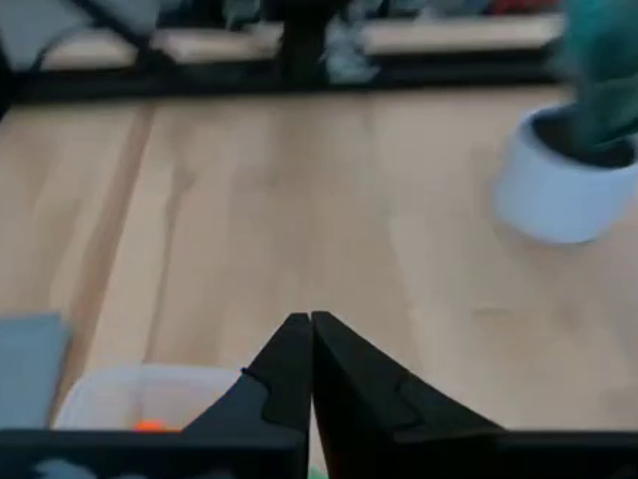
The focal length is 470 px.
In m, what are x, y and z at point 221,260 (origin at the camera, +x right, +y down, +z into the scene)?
(-0.078, 0.017, 0.370)

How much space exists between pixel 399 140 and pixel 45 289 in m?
0.349

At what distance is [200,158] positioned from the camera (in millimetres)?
456

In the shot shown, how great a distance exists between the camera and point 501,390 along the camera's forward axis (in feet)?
1.015

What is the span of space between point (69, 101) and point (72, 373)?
35.4 cm

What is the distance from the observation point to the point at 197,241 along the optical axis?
38.2cm

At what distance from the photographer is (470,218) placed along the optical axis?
41.3cm

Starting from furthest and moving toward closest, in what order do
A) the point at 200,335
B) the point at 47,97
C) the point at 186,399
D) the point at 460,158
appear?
the point at 47,97
the point at 460,158
the point at 200,335
the point at 186,399

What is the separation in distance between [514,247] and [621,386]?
12.0 cm

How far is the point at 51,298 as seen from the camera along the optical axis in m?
0.334

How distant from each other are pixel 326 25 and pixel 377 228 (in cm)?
24.9

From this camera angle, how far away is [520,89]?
1.805 ft

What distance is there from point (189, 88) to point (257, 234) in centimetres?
23.0

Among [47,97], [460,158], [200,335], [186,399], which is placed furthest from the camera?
[47,97]

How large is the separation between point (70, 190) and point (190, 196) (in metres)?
0.115

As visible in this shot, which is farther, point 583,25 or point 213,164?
point 213,164

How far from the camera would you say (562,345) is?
335 millimetres

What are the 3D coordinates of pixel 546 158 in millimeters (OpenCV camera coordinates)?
(163, -58, 363)

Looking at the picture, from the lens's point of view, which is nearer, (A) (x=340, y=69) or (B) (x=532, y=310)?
(B) (x=532, y=310)

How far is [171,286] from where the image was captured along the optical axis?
0.349m

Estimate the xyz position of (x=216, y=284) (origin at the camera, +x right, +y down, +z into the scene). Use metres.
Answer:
(-0.079, 0.034, 0.354)

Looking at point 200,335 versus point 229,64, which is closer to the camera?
point 200,335

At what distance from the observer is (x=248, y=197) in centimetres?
42.0
